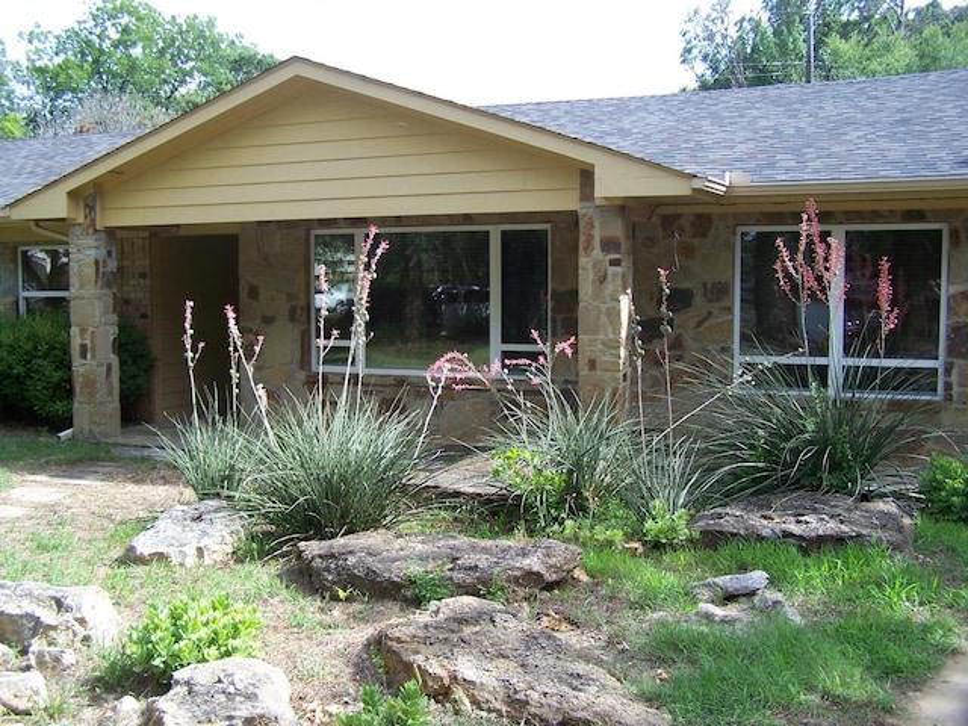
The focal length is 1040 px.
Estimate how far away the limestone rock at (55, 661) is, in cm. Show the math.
Edges: (29, 659), (77, 659)
Physical size ≈ 20.8 cm
Size in the image = 77 − 29 = 48 px
Depth = focal length × physical size / size in the image = 1040 × 20.8 / 48 = 450.7 cm
